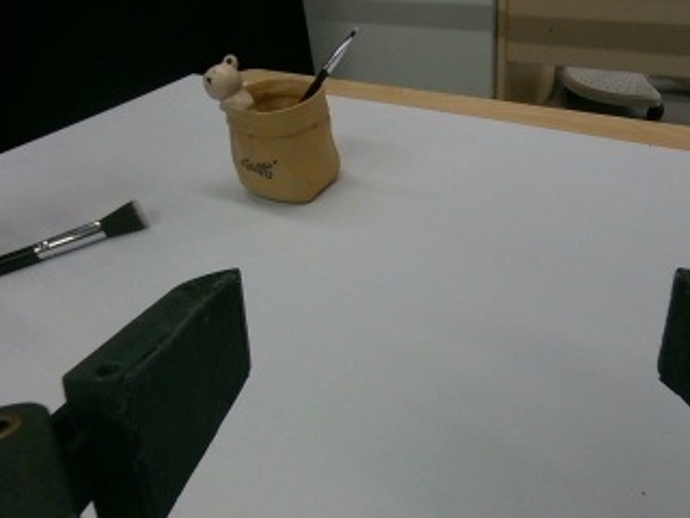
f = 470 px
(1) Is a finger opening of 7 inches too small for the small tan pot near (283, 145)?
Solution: no
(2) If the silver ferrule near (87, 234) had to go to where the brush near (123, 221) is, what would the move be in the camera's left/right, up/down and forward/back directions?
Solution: right 0.9 inches / up 0.4 inches / forward 0.3 inches
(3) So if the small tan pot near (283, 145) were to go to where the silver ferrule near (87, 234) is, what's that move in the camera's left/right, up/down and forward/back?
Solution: left 5.9 inches / down 2.5 inches / forward 0.4 inches
